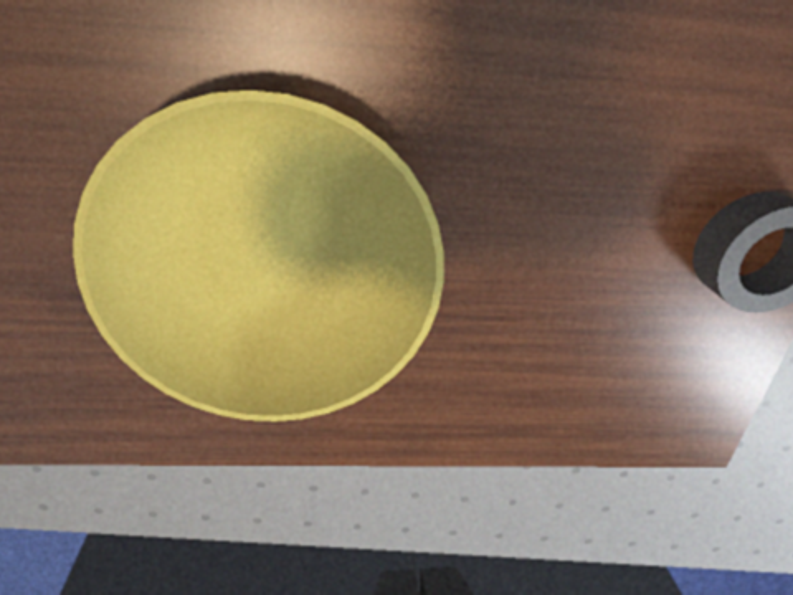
[INFO] jaw tip to the bowl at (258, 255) distance: 0.161m
[INFO] jaw tip to the roll of tape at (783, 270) distance: 0.238m
[INFO] jaw tip to the point at (691, 352) distance: 0.235m
[INFO] jaw tip to the point at (346, 157) distance: 0.151m
